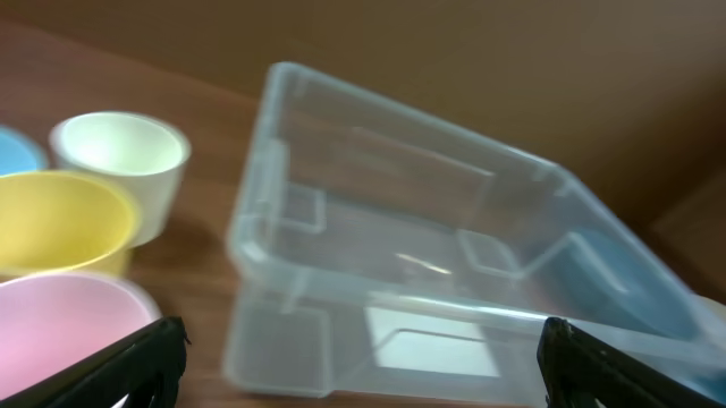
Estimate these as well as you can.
Question: After mirroring the image top-to-bottom, is the pink bowl at (69, 312) on the left or right side?
Answer: left

Question: Could the gripper sweep through the whole left half of the photo and hit the part of the pink bowl at (69, 312)?
Answer: yes

